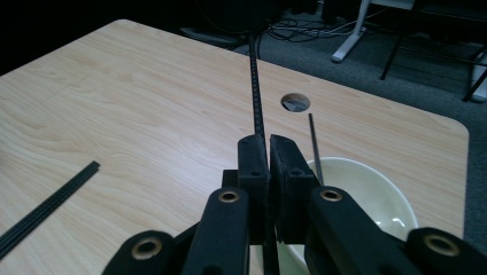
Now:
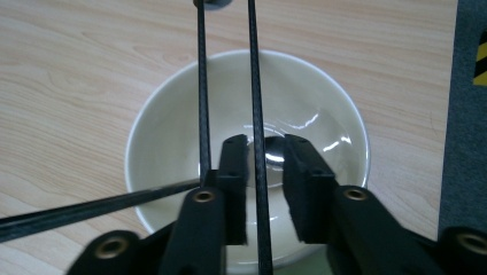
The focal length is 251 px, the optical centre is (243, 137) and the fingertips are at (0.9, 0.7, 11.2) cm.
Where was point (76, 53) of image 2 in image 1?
[199, 125]
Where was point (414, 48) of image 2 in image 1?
[438, 164]
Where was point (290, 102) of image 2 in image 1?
[362, 191]
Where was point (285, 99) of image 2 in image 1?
[359, 188]
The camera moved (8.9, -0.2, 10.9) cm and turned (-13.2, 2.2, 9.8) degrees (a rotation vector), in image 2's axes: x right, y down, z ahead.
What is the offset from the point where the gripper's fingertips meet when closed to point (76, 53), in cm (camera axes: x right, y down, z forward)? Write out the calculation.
Match in image 1: (199, 125)
Lens distortion: small
With the camera's turn undone = (199, 125) rotated by (13.2, -2.2, -9.8) degrees = (181, 74)
Shift in x = 181 - 76 = 105 px
Pixels from centre = 181 - 243 = -62 px
Depth = (focal length · move right - pixels from centre · move ahead) / shift = (251 · 8.9 - (-62) · 10.9) / 105 = (2233.9 - (-675.8)) / 105 = 2909.7 / 105 = 27.7 cm
Right of the camera ≈ -18.6 cm
Down from the camera ≈ -9.4 cm
Offset = (right, down, depth) - fingertips = (-18.6, -9.4, 27.7) - (0.9, 0.7, 11.2) = (-19.5, -10.1, 16.5) cm
Between the fingers? no
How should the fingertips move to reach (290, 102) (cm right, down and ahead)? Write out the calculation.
Match in image 1: (362, 191)
Lens distortion: small
With the camera's turn undone = (362, 191) rotated by (13.2, -2.2, -9.8) degrees = (351, 113)
Shift in x = 351 - 290 = 61 px
Pixels from centre = 351 - 243 = 108 px
Depth = (focal length · move right - pixels from centre · move ahead) / shift = (251 · 8.9 - 108 · 10.9) / 61 = (2233.9 - 1177.2) / 61 = 1056.7 / 61 = 17.3 cm
Right of the camera = (x - centre x) · depth / focal length = (290 - 243) · 17.3 / 251 = 3.2 cm
Down from the camera = (y - centre y) · depth / focal length = (102 - 137) · 17.3 / 251 = -2.4 cm
Offset = (right, down, depth) - fingertips = (3.2, -2.4, 17.3) - (0.9, 0.7, 11.2) = (2.3, -3.1, 6.1) cm
Between the fingers? no
